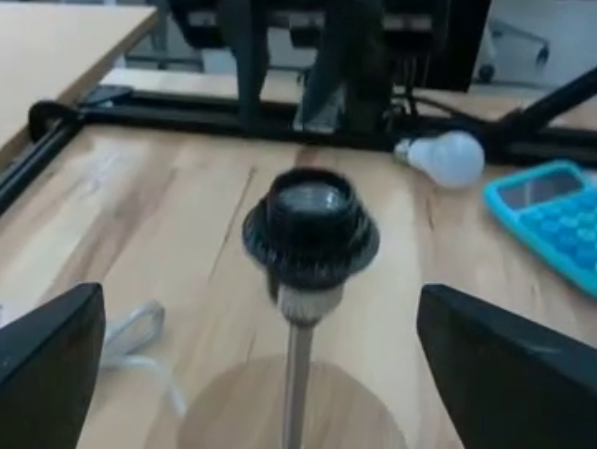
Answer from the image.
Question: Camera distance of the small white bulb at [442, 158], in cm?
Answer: 59.2 cm.

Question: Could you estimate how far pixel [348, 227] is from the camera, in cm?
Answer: 20.4 cm.

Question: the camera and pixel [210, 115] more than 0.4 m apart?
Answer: Yes.

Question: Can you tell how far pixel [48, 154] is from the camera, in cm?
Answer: 61.3 cm.

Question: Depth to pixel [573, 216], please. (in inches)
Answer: 21.2 in.

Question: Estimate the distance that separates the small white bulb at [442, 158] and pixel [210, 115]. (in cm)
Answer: 28.6 cm.

